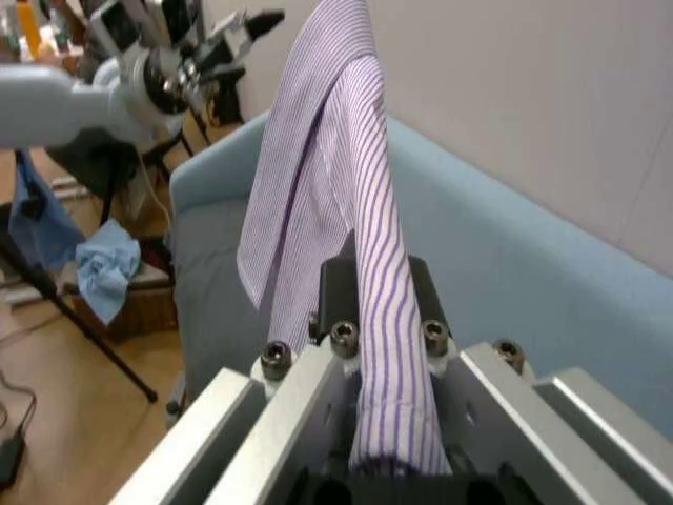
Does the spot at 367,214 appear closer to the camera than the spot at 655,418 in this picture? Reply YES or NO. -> YES
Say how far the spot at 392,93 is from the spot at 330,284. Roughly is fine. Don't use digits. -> one hundred six centimetres
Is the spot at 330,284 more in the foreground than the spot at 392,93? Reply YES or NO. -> YES
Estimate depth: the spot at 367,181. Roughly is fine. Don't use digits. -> thirteen centimetres
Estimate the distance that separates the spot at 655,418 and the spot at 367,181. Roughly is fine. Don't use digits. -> sixty-five centimetres
